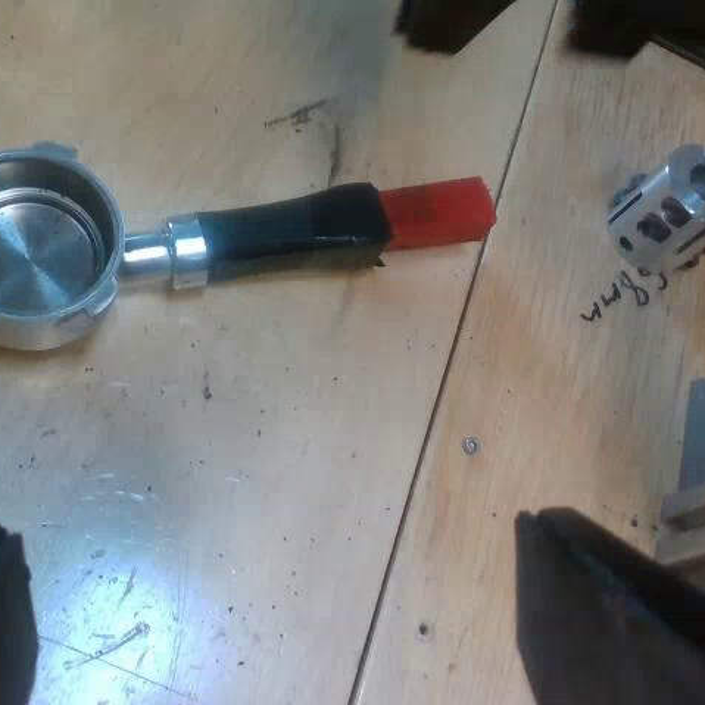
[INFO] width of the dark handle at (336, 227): 24 mm.
